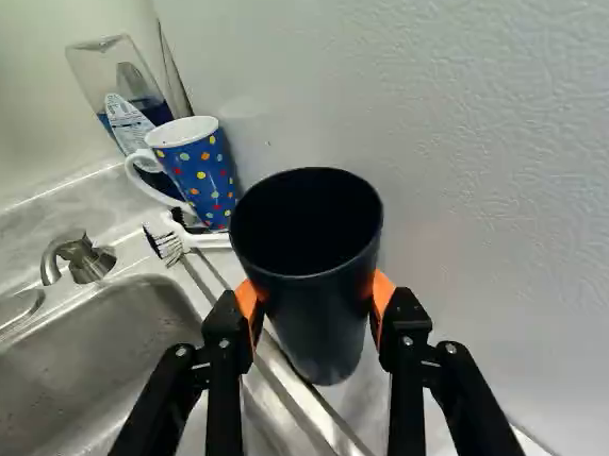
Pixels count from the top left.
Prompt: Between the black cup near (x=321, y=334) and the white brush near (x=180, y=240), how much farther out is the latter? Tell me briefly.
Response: Something like 0.21 m.

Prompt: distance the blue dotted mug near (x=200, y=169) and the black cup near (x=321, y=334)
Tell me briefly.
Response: ~0.26 m

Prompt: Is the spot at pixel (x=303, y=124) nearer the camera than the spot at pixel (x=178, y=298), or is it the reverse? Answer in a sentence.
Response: It's the spot at pixel (x=303, y=124).

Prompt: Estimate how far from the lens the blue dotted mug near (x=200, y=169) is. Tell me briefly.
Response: 0.32 m.

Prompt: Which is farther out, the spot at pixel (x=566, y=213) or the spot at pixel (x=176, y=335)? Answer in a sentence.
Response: The more distant is the spot at pixel (x=176, y=335).

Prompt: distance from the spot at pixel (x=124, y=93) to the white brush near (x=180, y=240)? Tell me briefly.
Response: Around 0.20 m, point to point.

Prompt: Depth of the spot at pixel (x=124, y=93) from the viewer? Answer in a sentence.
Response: I'd say 0.33 m.

